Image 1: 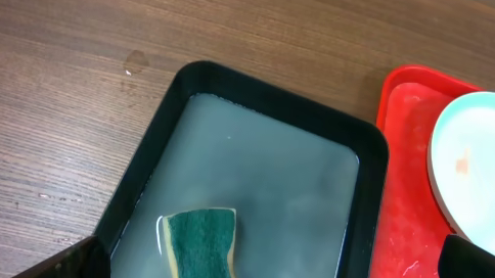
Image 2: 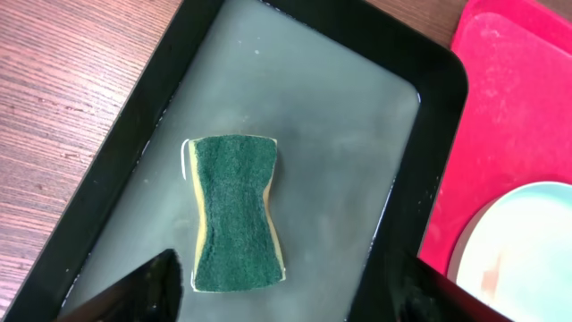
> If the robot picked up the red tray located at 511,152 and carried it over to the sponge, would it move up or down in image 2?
Down.
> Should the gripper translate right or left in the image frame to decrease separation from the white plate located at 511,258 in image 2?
Right.
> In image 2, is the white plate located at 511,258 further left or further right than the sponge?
Right.
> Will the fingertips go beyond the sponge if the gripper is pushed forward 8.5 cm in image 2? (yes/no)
Yes.
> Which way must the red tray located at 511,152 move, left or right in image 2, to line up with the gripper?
Left.
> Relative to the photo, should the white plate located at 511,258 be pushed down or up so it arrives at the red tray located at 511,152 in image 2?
Up.
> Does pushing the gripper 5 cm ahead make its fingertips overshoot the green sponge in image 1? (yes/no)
No.
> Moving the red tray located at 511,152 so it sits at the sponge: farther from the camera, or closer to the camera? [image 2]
Closer.
